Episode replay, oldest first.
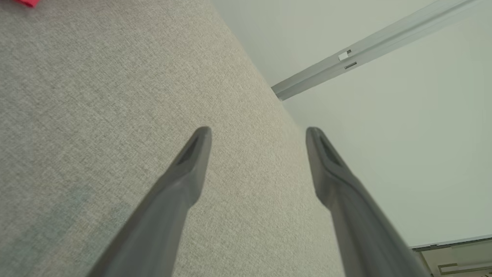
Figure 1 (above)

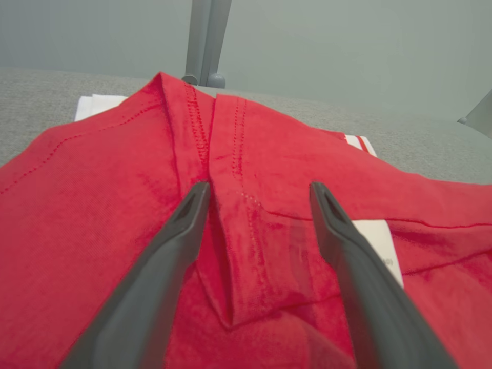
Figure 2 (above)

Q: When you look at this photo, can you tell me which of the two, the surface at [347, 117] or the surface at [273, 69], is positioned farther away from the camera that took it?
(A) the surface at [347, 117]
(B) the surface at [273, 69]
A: B
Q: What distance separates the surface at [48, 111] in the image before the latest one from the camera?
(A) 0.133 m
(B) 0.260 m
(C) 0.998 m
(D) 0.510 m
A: A
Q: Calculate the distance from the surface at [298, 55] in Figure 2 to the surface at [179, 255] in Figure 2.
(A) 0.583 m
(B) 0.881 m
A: A
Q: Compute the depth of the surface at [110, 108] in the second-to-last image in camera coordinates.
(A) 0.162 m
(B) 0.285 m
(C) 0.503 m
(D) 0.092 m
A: A
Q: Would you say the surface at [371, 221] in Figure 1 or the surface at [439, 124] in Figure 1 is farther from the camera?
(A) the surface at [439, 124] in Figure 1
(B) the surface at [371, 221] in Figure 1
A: A
